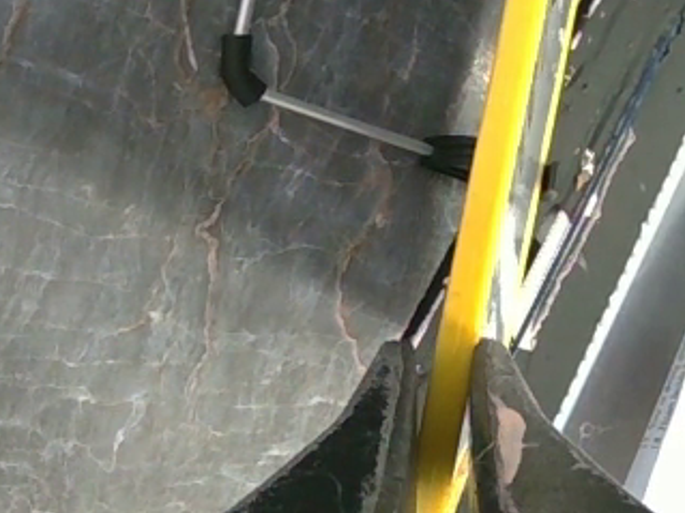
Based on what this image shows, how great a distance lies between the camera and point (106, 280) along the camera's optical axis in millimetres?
321

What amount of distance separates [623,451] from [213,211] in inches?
12.14

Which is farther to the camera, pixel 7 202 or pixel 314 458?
pixel 7 202

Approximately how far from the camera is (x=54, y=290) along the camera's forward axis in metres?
0.311

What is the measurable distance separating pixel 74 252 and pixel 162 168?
41 mm

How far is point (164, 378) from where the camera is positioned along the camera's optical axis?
1.116 feet

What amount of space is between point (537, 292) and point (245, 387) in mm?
170

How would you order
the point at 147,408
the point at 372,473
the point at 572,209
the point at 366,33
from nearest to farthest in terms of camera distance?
the point at 372,473
the point at 147,408
the point at 366,33
the point at 572,209

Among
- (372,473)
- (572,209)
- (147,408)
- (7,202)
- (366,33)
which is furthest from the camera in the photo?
(572,209)

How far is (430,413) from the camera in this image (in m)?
0.110

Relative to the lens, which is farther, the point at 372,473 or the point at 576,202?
the point at 576,202

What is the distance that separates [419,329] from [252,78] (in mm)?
138

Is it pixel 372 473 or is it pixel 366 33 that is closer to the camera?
pixel 372 473

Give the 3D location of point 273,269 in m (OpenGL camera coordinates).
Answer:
(-0.025, -0.005, -0.363)

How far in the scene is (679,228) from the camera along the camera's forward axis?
53.3 cm

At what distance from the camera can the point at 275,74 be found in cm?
34.9

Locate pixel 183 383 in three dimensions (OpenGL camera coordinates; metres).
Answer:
(-0.056, -0.046, -0.345)

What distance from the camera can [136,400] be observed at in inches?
13.19

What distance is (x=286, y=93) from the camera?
353mm

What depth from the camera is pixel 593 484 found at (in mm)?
88

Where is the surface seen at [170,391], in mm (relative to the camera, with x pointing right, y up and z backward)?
(-60, -48, -342)

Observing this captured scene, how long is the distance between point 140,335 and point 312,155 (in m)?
0.094

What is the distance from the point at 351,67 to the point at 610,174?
0.183 m
